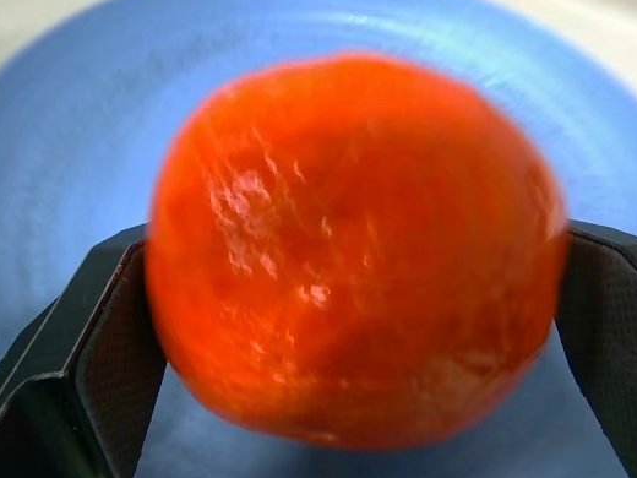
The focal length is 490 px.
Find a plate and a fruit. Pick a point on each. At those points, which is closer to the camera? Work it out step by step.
Plate: pixel (44, 180), depth ≈ 13.5 cm
Fruit: pixel (349, 250), depth ≈ 6.3 cm
Compare the depths: 6.3 < 13.5
Closer: fruit
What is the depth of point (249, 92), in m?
0.074
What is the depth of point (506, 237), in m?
0.065
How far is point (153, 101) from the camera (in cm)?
16.4
